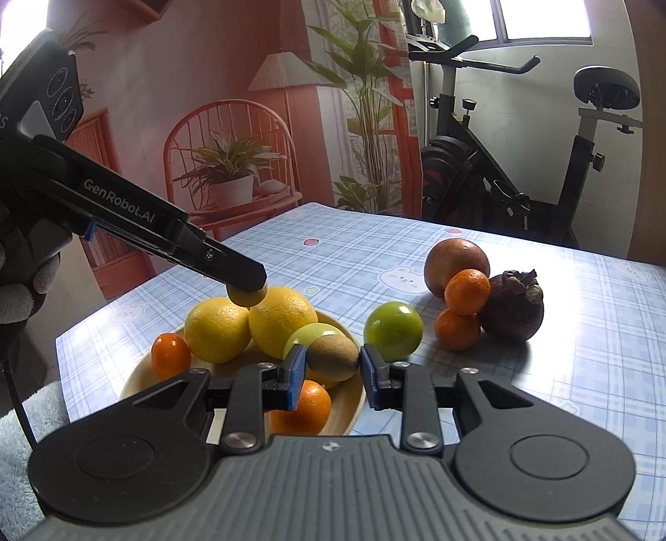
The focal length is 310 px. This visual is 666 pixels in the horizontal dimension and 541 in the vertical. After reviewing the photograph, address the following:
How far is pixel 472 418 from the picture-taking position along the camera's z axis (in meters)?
0.07

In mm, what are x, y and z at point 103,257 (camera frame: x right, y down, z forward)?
(-701, -53, 775)

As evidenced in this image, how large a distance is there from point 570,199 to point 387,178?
654 mm

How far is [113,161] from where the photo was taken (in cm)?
69.4

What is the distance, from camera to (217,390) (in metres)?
0.09

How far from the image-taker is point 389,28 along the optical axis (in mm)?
854

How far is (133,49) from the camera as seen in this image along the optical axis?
58.1cm

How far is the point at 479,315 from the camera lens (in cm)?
22.9

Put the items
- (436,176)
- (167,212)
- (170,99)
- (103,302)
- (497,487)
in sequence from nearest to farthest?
(497,487), (167,212), (170,99), (103,302), (436,176)

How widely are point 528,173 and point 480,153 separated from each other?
0.30 metres

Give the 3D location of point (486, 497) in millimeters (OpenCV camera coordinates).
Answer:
(27, 38, 37)

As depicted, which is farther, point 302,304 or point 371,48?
point 371,48

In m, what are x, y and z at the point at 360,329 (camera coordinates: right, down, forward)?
(0.028, 0.050, 0.280)

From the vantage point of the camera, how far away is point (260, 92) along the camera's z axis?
80.7cm

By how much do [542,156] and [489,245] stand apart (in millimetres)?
959

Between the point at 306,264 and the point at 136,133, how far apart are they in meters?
0.71

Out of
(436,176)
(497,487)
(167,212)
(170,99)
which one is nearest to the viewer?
(497,487)

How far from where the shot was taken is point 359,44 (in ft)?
2.80

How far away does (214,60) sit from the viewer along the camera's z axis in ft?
2.32

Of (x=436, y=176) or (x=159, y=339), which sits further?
(x=436, y=176)

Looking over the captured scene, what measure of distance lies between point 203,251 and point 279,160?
2.810ft

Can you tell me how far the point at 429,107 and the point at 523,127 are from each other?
1.568 feet

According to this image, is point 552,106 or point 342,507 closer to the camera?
point 342,507
